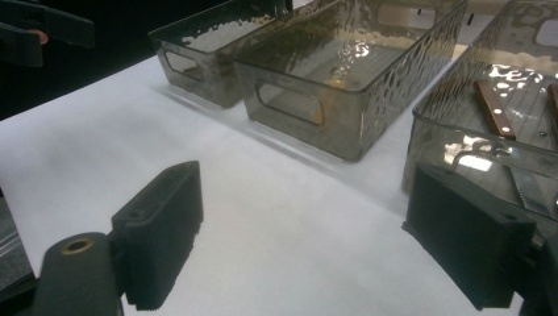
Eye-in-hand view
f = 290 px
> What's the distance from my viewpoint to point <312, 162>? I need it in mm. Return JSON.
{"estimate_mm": 278}
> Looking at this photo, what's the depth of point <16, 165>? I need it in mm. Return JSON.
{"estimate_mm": 346}
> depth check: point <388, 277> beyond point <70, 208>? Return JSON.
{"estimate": false}
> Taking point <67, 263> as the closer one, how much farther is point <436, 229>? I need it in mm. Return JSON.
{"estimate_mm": 25}
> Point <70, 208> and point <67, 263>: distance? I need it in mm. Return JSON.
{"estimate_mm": 279}
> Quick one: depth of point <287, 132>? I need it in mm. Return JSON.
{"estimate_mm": 309}
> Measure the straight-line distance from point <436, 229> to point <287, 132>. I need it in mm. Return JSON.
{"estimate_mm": 237}
